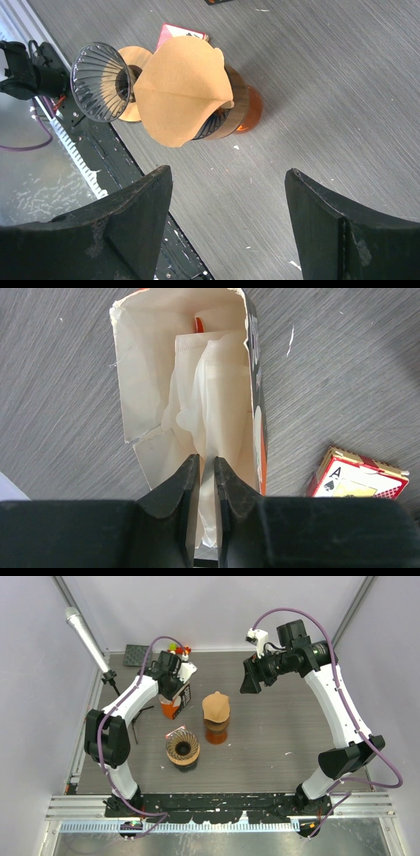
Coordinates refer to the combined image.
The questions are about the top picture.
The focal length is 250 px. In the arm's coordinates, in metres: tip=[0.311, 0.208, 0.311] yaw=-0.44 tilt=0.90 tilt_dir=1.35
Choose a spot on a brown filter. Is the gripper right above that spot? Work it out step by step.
Brown filter: at (184, 87)
Spot straight below the gripper: (276, 152)
Offset right in the image: about -0.064 m
Offset up in the image: about 0.070 m
Image right, in the arm's axes = (cos(yaw), sin(yaw)) = (cos(-0.44), sin(-0.44)) = (0.905, -0.426)
Image up, in the arm's axes = (-sin(yaw), cos(yaw)) = (0.426, 0.905)
Move = offset right * image right + offset up * image up = -0.064 * (0.905, -0.426) + 0.070 * (0.426, 0.905) = (-0.028, 0.091) m
Goal = tip + move = (0.311, 0.208) + (-0.028, 0.091) = (0.283, 0.299) m
Distance to move = sqrt((-0.028)^2 + 0.091^2) = 0.095 m
Lined up (within 0.02 m)? 0.095 >= 0.02, so no
